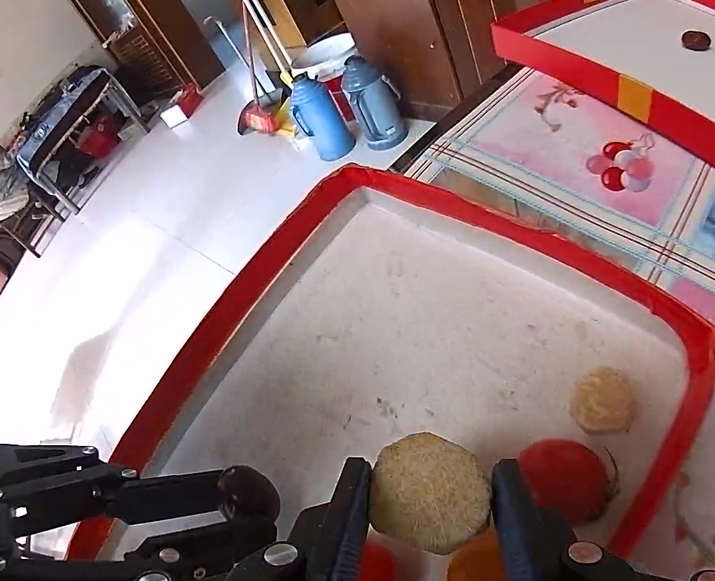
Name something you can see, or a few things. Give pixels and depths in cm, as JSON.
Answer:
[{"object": "pale sugarcane chunk", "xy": [430, 492], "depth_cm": 10.1}]

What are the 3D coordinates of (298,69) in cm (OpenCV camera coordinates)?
(-26.4, -89.7, 161.9)

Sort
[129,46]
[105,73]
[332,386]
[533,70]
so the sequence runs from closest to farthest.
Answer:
[332,386] → [533,70] → [105,73] → [129,46]

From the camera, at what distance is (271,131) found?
2008mm

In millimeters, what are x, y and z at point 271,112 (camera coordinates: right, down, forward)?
(-450, -888, 2042)

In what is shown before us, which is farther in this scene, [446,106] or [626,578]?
[446,106]

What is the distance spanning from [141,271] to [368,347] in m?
1.958

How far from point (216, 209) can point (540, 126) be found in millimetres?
1782

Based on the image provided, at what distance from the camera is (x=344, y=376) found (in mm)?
198

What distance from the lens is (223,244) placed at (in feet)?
5.486

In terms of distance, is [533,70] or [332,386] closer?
[332,386]

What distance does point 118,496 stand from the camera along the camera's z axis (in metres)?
0.140

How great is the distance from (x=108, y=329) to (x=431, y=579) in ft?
6.565

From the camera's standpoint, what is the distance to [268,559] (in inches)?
2.86

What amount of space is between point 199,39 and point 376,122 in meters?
2.388

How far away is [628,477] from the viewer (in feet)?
0.427

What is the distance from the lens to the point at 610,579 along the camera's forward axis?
5.5cm

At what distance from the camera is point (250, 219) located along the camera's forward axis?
1.686 meters
